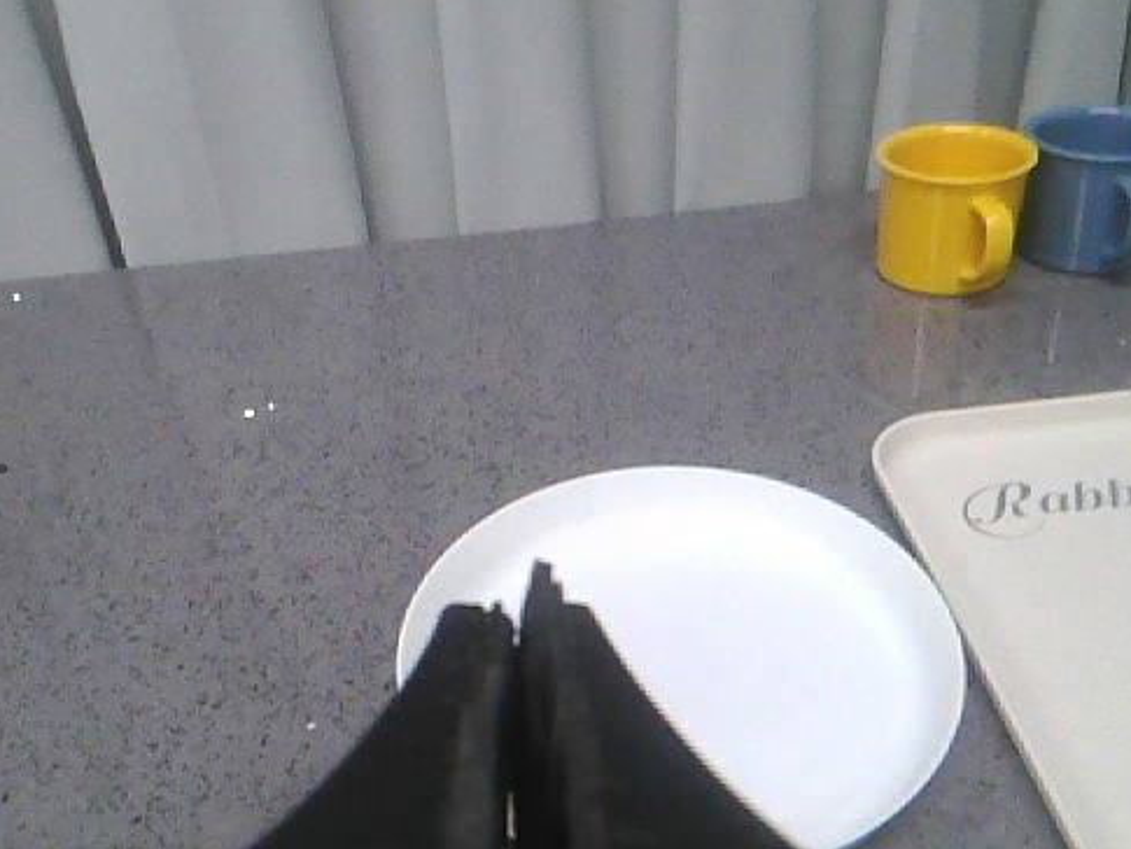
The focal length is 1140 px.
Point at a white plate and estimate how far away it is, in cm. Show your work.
Location: (787, 635)
Edges: (469, 529), (952, 733)
Span in the image = √((952 − 469)² + (733 − 529)²) = 524 px
Actual span ≈ 18.2 cm
Depth = focal length × actual span / span in the image = 1140 × 18.2 / 524 = 39.6 cm
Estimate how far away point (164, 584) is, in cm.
45.6
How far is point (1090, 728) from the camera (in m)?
0.353
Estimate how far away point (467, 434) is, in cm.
52.2
